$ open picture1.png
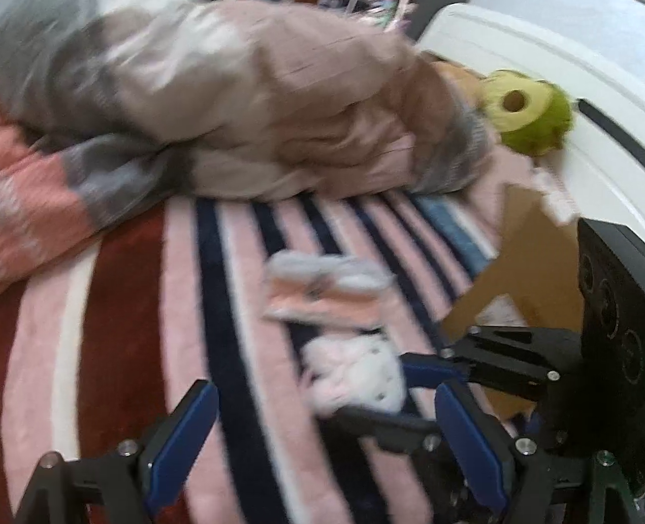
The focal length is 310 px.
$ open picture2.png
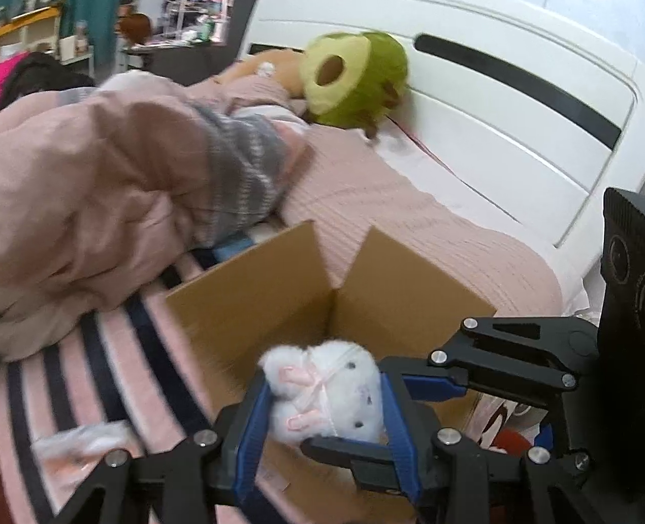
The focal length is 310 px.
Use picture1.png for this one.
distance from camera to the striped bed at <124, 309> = 21.9 centimeters
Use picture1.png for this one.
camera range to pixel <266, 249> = 32.7 centimeters
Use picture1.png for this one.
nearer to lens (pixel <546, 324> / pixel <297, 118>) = pixel <546, 324>
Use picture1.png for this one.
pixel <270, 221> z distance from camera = 36.6 centimeters
